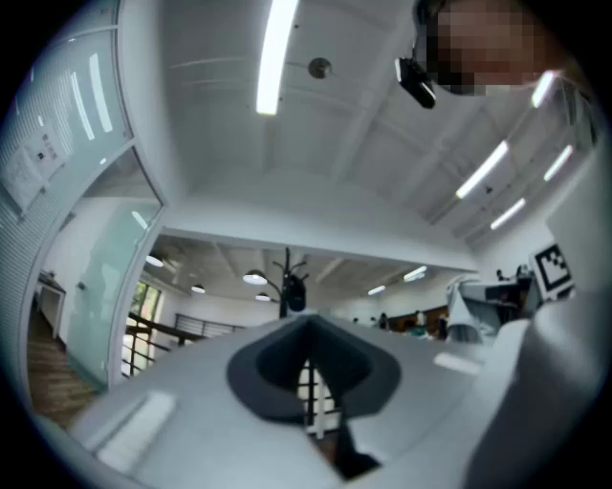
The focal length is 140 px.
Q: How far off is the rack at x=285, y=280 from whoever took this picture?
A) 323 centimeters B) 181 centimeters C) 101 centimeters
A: C
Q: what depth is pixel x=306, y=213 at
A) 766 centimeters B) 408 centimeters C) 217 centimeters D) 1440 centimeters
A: C
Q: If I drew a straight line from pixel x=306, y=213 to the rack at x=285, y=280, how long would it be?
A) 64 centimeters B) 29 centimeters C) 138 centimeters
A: C
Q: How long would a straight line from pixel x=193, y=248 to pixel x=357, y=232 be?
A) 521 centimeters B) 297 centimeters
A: A
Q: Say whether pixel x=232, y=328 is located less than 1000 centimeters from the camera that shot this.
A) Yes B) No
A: A
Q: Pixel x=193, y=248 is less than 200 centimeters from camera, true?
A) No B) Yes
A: A
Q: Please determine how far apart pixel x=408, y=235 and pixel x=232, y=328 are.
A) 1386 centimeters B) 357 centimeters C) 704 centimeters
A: C
